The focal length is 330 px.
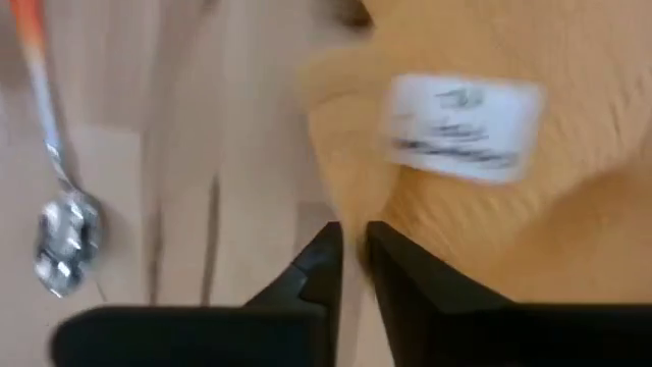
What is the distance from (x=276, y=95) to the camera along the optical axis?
17.5cm

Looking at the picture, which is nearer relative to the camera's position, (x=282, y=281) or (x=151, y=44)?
(x=282, y=281)

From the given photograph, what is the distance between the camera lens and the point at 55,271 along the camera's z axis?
0.171 metres

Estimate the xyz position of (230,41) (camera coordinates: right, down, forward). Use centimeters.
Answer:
(-4.8, -7.2, 16.9)

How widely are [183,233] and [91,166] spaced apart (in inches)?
2.44

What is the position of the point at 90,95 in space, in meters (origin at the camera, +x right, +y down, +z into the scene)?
(-0.123, -0.046, 0.174)

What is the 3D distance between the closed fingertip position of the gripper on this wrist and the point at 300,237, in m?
0.086

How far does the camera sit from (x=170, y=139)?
0.587ft

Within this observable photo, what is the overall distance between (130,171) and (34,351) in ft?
0.436

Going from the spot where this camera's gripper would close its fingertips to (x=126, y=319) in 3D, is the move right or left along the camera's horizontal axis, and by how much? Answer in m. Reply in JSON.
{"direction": "left", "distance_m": 0.031}

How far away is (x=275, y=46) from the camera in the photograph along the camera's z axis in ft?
0.557

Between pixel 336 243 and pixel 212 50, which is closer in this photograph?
pixel 336 243

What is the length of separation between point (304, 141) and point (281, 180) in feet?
0.083

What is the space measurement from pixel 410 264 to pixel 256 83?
13.2 cm

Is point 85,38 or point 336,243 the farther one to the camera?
point 85,38

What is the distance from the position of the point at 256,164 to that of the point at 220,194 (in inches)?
1.04

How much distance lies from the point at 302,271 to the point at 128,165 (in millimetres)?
153

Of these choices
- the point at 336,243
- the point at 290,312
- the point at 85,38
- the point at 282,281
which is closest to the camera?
the point at 290,312

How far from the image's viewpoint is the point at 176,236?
0.190m

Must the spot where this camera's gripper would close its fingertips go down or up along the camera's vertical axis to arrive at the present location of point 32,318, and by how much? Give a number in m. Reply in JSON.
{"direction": "down", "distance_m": 0.064}

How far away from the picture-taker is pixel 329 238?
0.092 m

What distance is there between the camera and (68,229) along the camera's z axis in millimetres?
174

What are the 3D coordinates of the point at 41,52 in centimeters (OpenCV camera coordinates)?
(-14.5, -6.7, 16.9)

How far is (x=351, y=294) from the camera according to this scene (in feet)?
0.648

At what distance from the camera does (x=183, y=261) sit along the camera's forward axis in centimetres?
19.3

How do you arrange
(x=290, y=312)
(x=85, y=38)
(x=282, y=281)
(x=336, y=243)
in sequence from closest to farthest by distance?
(x=290, y=312) → (x=282, y=281) → (x=336, y=243) → (x=85, y=38)

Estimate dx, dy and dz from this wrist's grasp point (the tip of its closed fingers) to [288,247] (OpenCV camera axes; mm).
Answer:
(-31, 19, 82)
